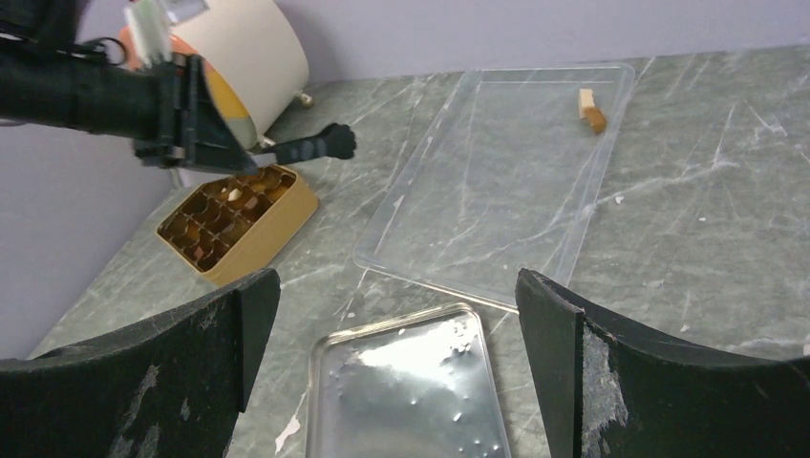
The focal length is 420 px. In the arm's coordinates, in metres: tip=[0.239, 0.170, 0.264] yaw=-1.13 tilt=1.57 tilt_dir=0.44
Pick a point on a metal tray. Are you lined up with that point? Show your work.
Metal tray: at (403, 398)
Spot straight below the gripper: (517, 444)
Gap right in the picture ≈ -0.099 m
Gap up in the picture ≈ 0.047 m
Picture right, in the arm's axes = (cos(yaw), sin(yaw)) = (cos(-1.13), sin(-1.13)) = (0.427, -0.904)
Picture up, in the arm's axes = (-sin(yaw), cos(yaw)) = (0.904, 0.427)
Move = gap right · picture right + gap up · picture up = -0.099 · (0.427, -0.904) + 0.047 · (0.904, 0.427) = (0.000, 0.110) m
Target = tip + move = (0.239, 0.170) + (0.000, 0.110) = (0.239, 0.280) m
Distance to move = √(0.000² + 0.110²) = 0.110 m
Lined up (within 0.02 m)? 0.110 ≥ 0.02, so no
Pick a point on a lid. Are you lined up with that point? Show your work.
Lid: at (484, 210)
Spot straight below the gripper: (517, 444)
Gap right in the picture ≈ 0.002 m
Gap up in the picture ≈ 0.252 m
Picture right, in the arm's axes = (cos(yaw), sin(yaw)) = (cos(-1.13), sin(-1.13)) = (0.427, -0.904)
Picture up, in the arm's axes = (-sin(yaw), cos(yaw)) = (0.904, 0.427)
Move = gap right · picture right + gap up · picture up = 0.002 · (0.427, -0.904) + 0.252 · (0.904, 0.427) = (0.229, 0.106) m
Target = tip + move = (0.239, 0.170) + (0.229, 0.106) = (0.468, 0.276) m
Distance to move = √(0.229² + 0.106²) = 0.252 m
Lined up (within 0.02 m)? 0.252 ≥ 0.02, so no
